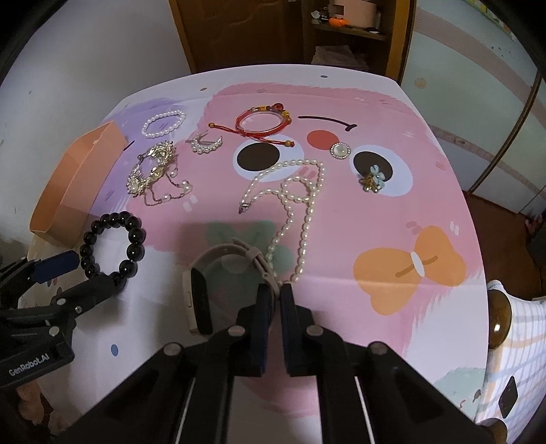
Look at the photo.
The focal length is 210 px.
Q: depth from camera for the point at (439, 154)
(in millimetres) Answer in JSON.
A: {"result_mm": 186}
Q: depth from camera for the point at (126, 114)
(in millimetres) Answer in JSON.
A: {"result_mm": 301}
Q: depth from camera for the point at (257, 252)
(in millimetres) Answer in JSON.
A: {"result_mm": 132}
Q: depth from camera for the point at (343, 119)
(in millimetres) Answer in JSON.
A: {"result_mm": 215}
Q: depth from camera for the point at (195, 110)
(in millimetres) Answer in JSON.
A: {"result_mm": 252}
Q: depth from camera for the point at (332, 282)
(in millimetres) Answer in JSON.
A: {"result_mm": 135}
